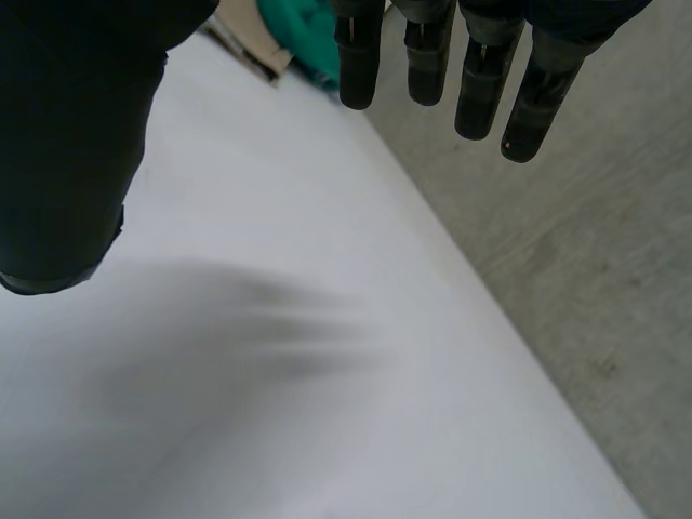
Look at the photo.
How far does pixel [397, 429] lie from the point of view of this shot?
Roughly 25.9 centimetres.
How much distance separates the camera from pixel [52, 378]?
Roughly 14.3 centimetres.
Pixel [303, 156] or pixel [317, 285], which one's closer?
Pixel [317, 285].
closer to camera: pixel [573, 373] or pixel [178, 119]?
Pixel [178, 119].
